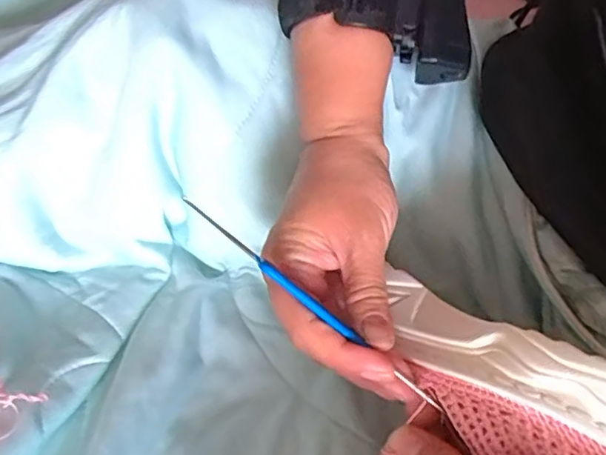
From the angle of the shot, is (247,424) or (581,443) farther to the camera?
(247,424)

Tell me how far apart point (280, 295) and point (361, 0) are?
15.4cm

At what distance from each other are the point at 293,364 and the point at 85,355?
121 mm

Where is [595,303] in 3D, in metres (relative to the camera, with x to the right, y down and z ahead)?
(0.141, 0.037, 0.274)

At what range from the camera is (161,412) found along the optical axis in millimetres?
308

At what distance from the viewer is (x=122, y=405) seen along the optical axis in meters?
0.299

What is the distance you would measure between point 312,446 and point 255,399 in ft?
0.144

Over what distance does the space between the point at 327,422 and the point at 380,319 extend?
0.099 meters

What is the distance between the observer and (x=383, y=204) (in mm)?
272

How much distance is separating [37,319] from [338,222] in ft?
0.645

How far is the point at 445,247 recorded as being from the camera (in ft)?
1.165

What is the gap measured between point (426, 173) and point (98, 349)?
219 millimetres

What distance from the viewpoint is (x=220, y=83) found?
1.101 feet

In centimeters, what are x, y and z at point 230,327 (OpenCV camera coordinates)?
(-4.4, 6.1, 34.8)

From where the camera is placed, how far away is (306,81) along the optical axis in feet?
0.966

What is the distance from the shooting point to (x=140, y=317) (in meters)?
0.342

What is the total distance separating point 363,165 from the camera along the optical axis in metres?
0.278

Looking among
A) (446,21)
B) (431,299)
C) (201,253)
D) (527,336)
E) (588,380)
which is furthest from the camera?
(201,253)

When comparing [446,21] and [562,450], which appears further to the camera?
[446,21]

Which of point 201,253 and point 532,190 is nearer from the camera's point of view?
point 532,190

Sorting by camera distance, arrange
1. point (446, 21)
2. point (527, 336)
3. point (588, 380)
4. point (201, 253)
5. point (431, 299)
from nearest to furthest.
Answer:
point (588, 380) → point (527, 336) → point (431, 299) → point (446, 21) → point (201, 253)

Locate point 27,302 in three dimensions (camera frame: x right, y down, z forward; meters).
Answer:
(-0.167, 0.046, 0.344)

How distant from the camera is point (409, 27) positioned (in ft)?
1.024
